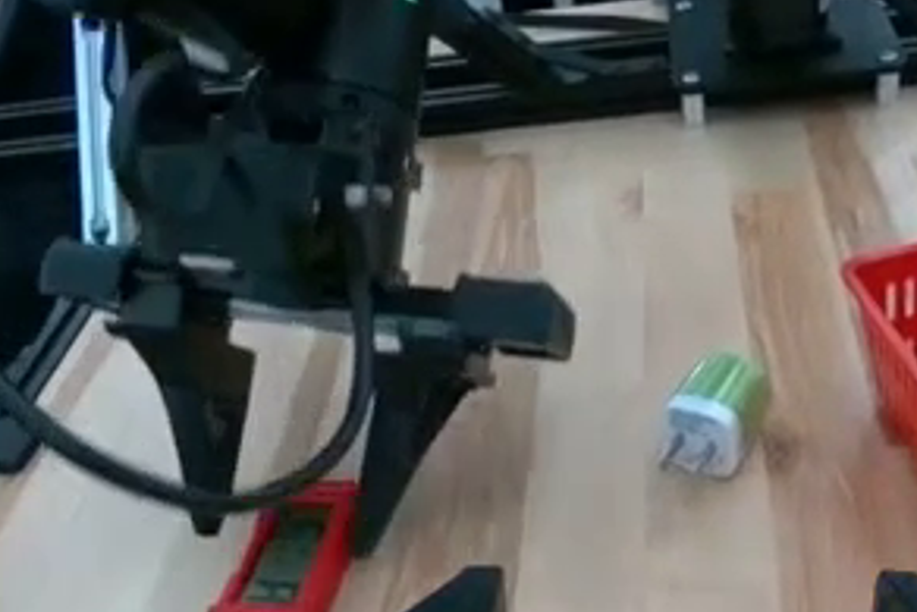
the small green-and-white plug near (708, 409) width estimate = 36 millimeters
the small green-and-white plug near (708, 409) depth = 353 millimeters
